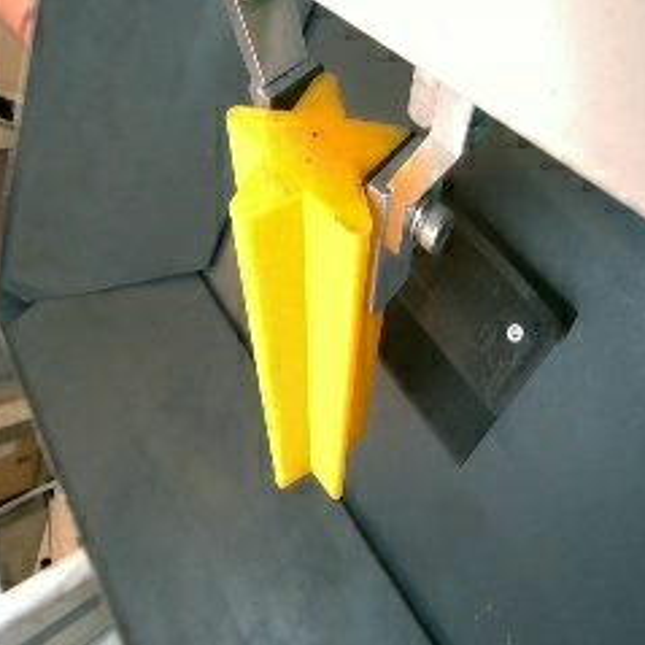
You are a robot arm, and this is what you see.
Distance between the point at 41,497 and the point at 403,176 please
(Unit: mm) 2803 millimeters
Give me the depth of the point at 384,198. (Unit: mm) 108 millimeters
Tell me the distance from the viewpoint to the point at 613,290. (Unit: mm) 270 millimeters
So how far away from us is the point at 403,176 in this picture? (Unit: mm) 109 millimeters
